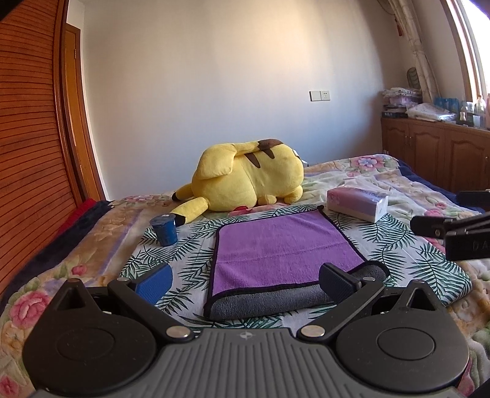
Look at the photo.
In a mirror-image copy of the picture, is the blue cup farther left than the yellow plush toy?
No
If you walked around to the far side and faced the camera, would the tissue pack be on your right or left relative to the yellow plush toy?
Left
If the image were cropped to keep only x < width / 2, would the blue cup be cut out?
No
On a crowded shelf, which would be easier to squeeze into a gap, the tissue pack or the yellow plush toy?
The tissue pack
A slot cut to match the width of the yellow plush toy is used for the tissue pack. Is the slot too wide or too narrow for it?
Too wide
